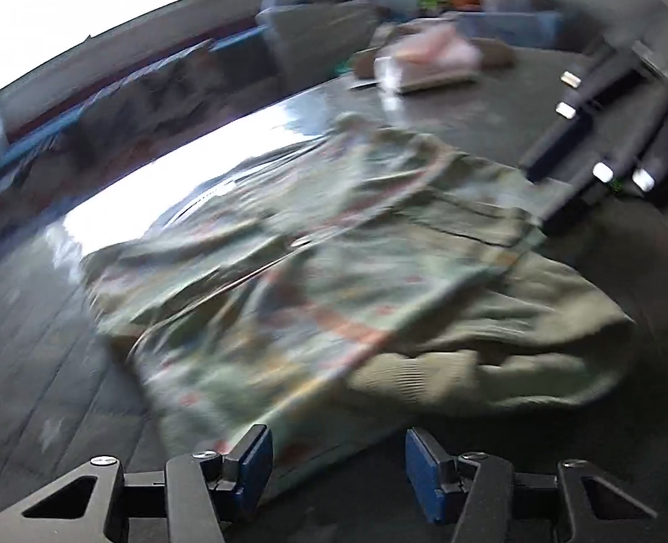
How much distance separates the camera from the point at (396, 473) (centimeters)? ~17.3 centimeters
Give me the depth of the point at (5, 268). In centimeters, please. ~51.0 centimeters
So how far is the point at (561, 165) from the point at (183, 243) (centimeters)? ~29.8 centimeters
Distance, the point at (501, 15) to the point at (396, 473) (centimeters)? ~183.2 centimeters
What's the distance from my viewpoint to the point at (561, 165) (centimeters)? ~24.8 centimeters
